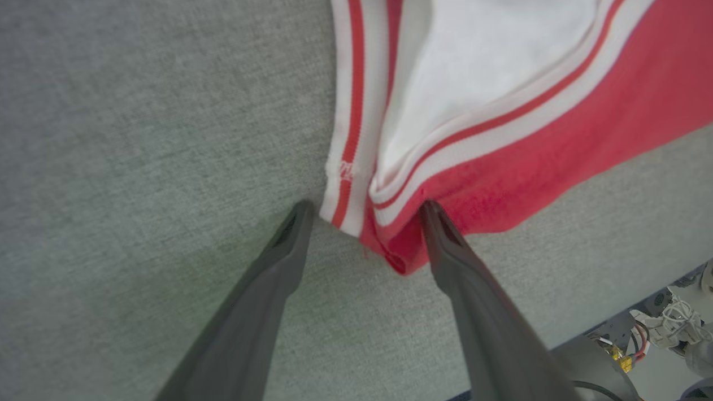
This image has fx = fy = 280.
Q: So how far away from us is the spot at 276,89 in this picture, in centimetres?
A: 8.0 cm
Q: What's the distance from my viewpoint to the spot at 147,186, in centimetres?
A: 8.2 cm
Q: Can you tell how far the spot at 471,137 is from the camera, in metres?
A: 0.094 m
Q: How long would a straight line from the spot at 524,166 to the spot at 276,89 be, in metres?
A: 0.092 m
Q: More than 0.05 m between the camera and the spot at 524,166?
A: yep
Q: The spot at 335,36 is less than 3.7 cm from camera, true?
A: nope
